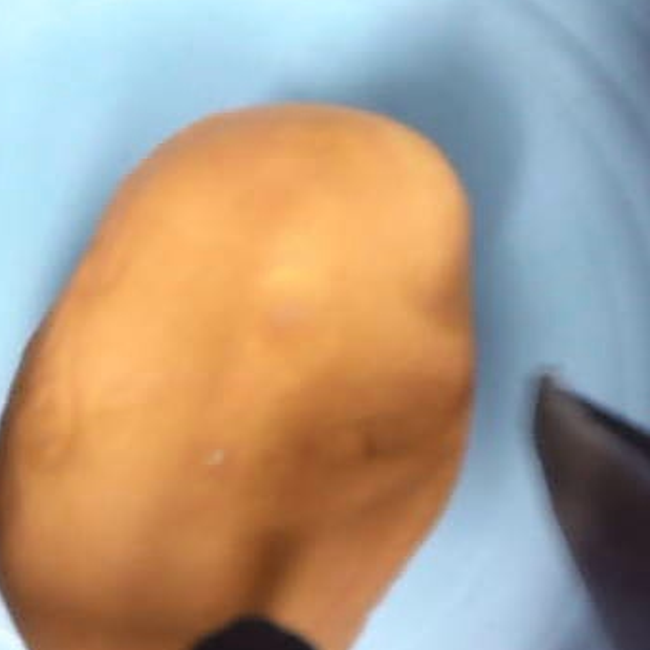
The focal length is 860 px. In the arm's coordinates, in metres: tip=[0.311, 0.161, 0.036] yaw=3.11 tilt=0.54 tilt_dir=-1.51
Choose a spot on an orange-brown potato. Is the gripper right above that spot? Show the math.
Orange-brown potato: at (238, 415)
Where the gripper would land: (238, 399)
Error right in the image ~ 0.001 m
Error up in the image ~ -0.001 m
Image right, in the arm's axes = (cos(yaw), sin(yaw)) = (cos(3.11), sin(3.11)) = (-1.000, 0.032)
Image up, in the arm's axes = (-sin(yaw), cos(yaw)) = (-0.032, -1.000)
Move = error right * image right + error up * image up = 0.001 * (-1.000, 0.032) + (-0.001) * (-0.032, -1.000) = (-0.001, 0.001) m
New position = tip + move = (0.311, 0.161) + (-0.001, 0.001) = (0.310, 0.162) m
Distance to move = sqrt((-0.001)**2 + 0.001**2) = 0.001 m
Lined up (within 0.02 m)? 0.001 < 0.02, so yes
